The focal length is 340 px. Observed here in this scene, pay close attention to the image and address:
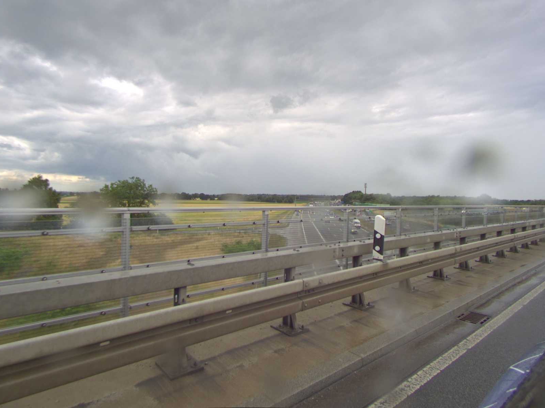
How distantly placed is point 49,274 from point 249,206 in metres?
48.2

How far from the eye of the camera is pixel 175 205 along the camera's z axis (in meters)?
3.83

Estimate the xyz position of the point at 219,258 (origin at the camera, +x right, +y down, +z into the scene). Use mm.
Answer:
(-7470, 7409, 47464)

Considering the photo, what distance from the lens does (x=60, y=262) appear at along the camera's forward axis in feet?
153

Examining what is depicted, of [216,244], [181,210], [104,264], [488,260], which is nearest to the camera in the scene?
[181,210]

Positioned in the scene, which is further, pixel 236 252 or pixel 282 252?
pixel 282 252

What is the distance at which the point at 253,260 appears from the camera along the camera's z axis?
45.5 meters

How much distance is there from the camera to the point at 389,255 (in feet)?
23.9

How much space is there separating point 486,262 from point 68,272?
156 ft

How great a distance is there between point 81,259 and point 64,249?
6302 mm

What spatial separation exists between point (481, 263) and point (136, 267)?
4089 centimetres

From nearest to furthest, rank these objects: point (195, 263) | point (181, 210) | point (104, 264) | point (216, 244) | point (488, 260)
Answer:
1. point (181, 210)
2. point (488, 260)
3. point (195, 263)
4. point (104, 264)
5. point (216, 244)

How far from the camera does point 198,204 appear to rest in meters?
3.92

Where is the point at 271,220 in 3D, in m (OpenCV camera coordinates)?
(-0.02, 0.22, 4.84)

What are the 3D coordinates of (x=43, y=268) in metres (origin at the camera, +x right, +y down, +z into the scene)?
(-32.41, 8.73, 45.76)

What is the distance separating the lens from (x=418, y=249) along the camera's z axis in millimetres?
8081

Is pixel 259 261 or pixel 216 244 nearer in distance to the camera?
pixel 259 261

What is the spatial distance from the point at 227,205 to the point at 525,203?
15544 millimetres

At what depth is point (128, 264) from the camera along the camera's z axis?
43861mm

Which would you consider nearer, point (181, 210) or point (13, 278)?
point (181, 210)

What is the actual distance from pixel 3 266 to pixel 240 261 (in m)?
37.3

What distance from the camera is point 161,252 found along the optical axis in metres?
56.8

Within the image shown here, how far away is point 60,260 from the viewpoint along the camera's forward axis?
4726cm
